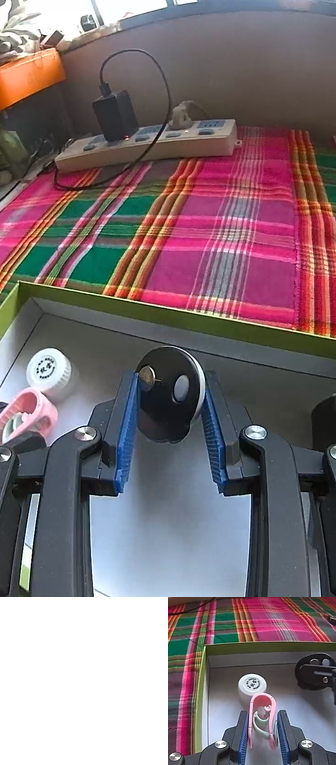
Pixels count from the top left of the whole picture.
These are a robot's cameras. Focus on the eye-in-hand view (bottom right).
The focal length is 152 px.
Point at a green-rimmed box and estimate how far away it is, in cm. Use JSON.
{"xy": [278, 645], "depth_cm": 16.8}
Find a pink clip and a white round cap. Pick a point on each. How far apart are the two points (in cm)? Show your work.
Pink clip: at (263, 718), depth ≈ 12.9 cm
White round cap: at (252, 684), depth ≈ 14.3 cm
Gap in the image plane ≈ 3.1 cm
Depth gap = 14.3 - 12.9 = 1.4 cm
Straight-line distance = √(gap in the image plane² + depth gap²) = √(3.1² + 1.4²) = 3.4 cm
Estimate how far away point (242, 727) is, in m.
0.097
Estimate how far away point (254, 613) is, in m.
0.279
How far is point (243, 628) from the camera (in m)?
0.240
